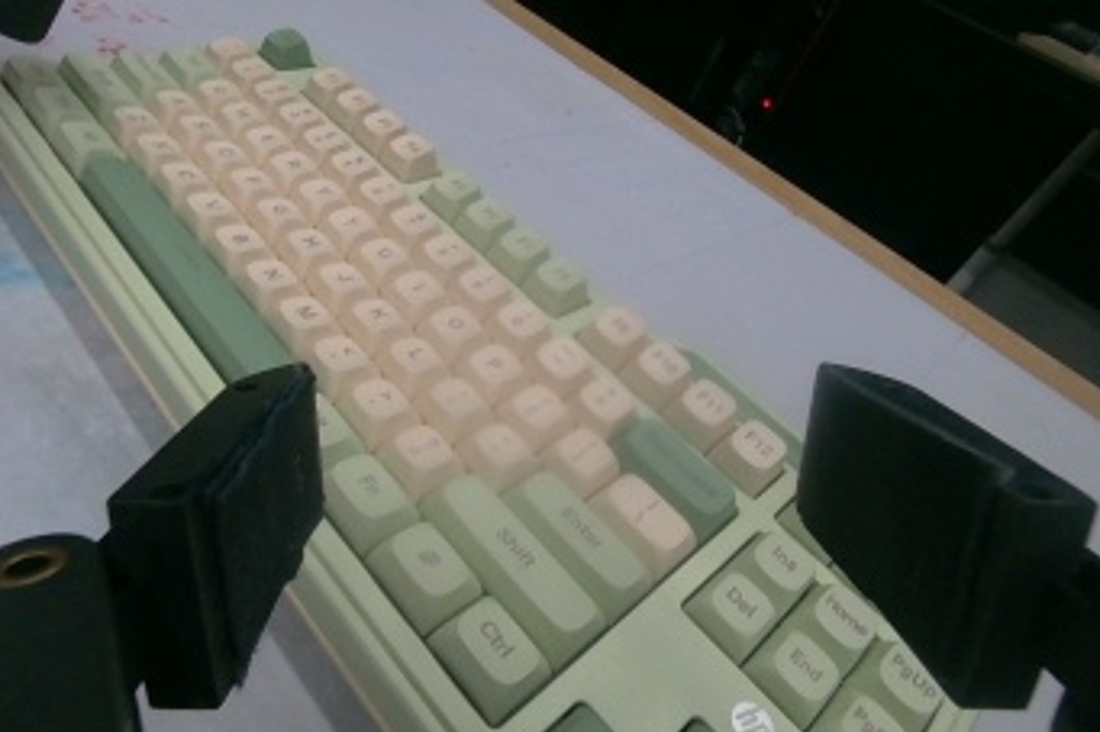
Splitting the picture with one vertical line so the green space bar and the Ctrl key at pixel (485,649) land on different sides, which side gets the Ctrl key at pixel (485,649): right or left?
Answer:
right
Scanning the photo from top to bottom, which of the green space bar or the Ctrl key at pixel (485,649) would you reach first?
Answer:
the green space bar
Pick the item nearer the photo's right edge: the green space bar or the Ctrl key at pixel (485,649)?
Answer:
the Ctrl key
